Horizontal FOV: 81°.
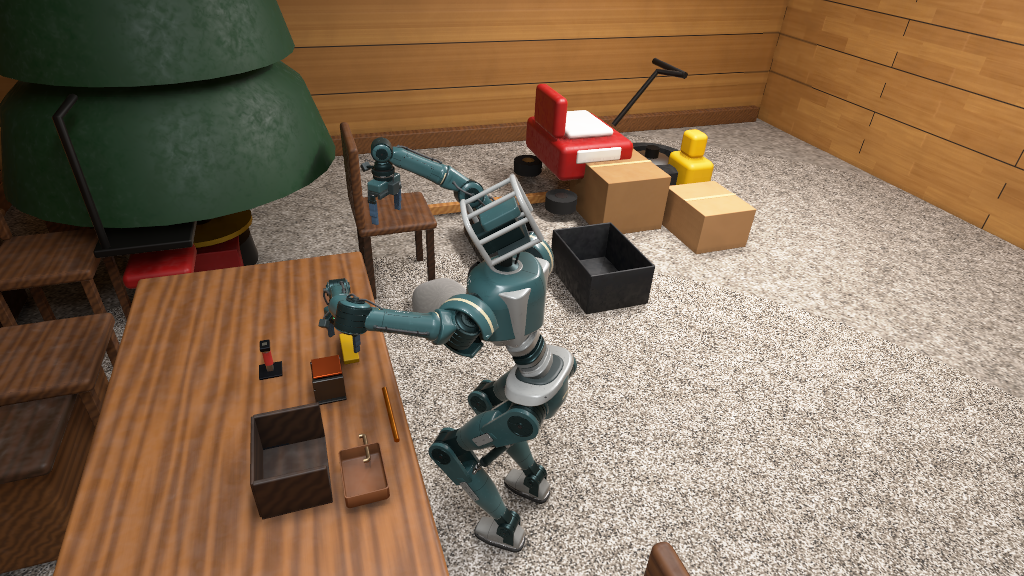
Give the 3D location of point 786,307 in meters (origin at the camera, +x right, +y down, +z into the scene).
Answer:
(1.692, 0.120, 3.732)

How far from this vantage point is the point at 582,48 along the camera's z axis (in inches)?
227.28

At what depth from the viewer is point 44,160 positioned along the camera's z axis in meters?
2.742

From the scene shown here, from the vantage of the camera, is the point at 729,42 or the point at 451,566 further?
the point at 729,42

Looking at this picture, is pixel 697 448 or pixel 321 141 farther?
pixel 321 141

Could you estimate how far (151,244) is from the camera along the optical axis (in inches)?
109.05

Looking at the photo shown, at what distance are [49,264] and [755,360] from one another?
3.497m

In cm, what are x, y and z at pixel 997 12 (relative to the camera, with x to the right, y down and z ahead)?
(354.9, -201.4, 442.6)

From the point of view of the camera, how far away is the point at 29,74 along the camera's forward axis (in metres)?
2.598

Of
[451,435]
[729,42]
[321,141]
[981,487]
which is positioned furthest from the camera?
[729,42]

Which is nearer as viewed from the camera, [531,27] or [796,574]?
[796,574]

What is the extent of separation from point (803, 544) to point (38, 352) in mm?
2998

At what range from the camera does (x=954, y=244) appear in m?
4.521

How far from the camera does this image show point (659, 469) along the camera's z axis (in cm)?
264.5

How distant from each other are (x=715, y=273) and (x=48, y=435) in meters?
3.576

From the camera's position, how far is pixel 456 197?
191.4 centimetres

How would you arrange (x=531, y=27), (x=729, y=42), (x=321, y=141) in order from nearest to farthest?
(x=321, y=141) → (x=531, y=27) → (x=729, y=42)

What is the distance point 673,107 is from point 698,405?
14.301 ft

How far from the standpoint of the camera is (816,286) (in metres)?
3.949

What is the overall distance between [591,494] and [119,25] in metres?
2.786

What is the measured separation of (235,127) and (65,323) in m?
1.136

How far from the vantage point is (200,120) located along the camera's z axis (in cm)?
281.9

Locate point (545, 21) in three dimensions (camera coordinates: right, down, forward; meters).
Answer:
(0.305, -2.429, 5.519)
